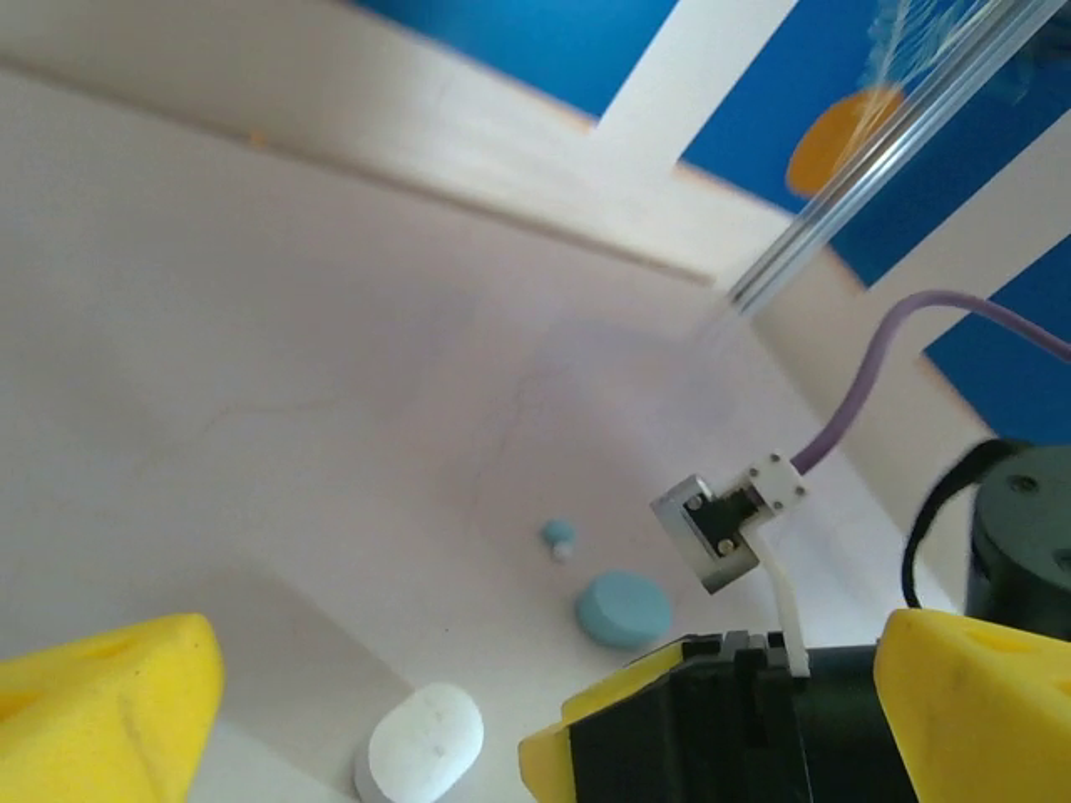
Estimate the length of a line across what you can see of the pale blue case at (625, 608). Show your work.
Real span: about 5.6 cm
Edge pixels: (593, 641), (654, 581)
Apparent span = sqrt((654 - 593)^2 + (641 - 581)^2) = 86 px
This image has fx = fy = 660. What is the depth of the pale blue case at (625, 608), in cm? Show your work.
Distance = focal length * real span / apparent span = 660 * 5.6 / 86 = 43.0 cm
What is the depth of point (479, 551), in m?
0.399
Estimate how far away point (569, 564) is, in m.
0.432
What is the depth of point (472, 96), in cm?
62.2
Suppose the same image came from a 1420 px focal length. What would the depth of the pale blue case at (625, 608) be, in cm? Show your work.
Distance = focal length * real span / apparent span = 1420 * 5.6 / 86 = 92.5 cm
